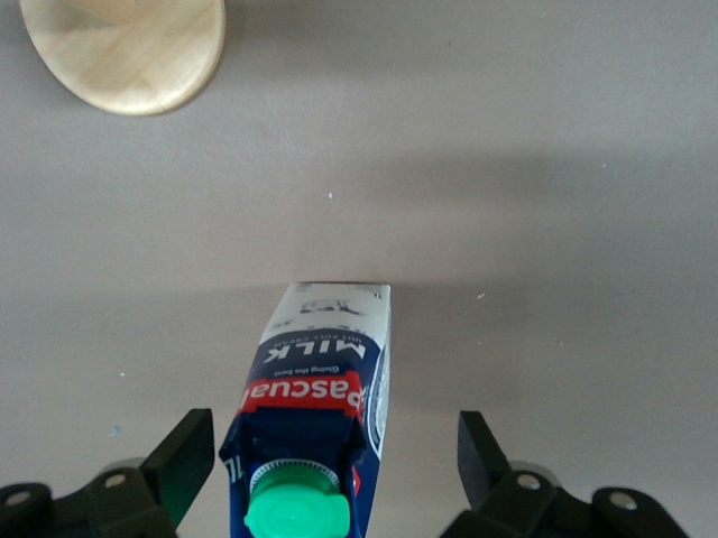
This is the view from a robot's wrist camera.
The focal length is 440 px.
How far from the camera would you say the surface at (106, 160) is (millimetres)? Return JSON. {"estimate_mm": 305}
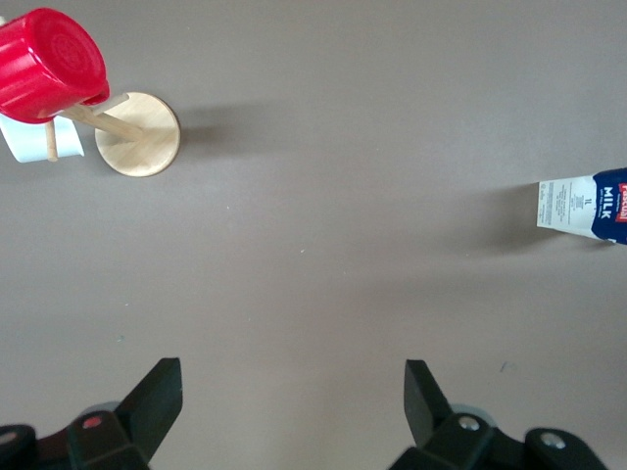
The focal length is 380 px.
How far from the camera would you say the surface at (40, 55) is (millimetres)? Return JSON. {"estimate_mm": 280}
